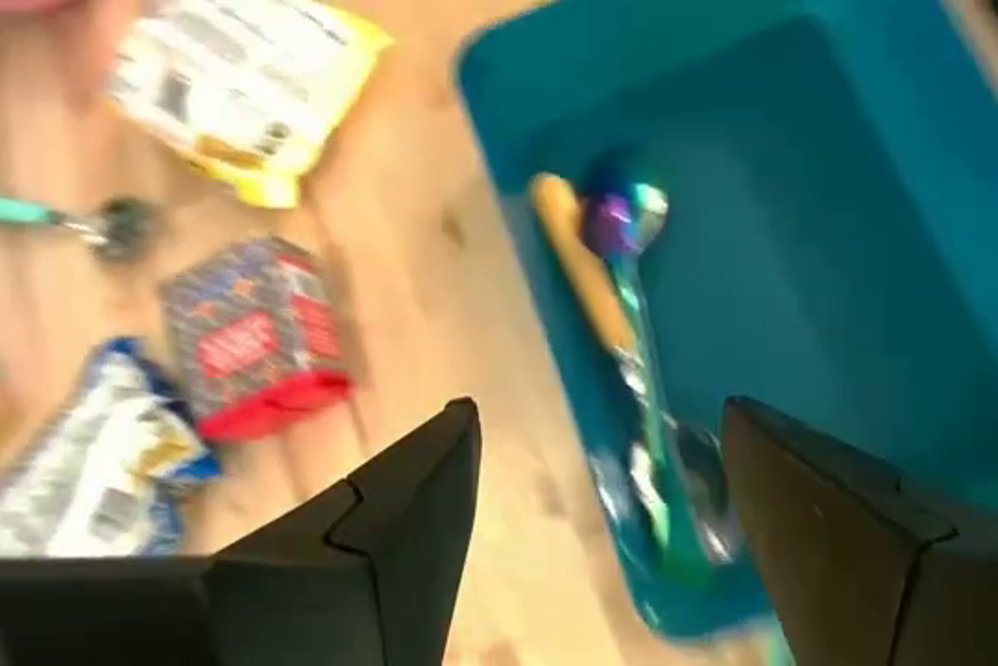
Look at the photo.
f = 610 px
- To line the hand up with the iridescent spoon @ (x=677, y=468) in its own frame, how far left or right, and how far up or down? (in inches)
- right 1.6in; down 3.5in
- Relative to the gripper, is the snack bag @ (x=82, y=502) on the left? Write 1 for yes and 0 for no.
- 1
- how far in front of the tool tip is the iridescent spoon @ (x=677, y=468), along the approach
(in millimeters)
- roughly 124mm
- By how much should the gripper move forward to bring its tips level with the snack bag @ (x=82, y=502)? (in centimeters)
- roughly 14.6cm
